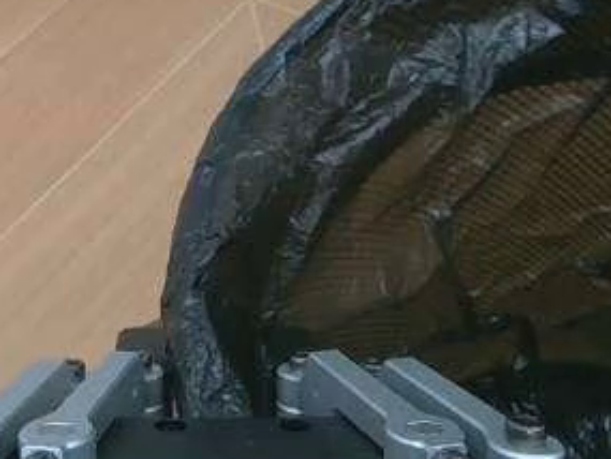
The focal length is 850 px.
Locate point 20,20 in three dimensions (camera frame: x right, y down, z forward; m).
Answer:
(-0.229, -0.168, 0.646)

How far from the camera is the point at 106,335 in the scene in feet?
1.578

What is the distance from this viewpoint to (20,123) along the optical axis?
58.2 centimetres

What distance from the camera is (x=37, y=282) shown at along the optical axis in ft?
1.651

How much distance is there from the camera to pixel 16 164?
22.05 inches

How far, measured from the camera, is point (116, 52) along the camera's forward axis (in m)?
0.612

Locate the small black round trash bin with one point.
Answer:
(554, 249)

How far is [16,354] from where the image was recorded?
0.477 metres

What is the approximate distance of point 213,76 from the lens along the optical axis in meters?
0.589

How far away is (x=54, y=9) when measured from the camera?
0.650m

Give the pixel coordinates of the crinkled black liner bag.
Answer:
(339, 116)
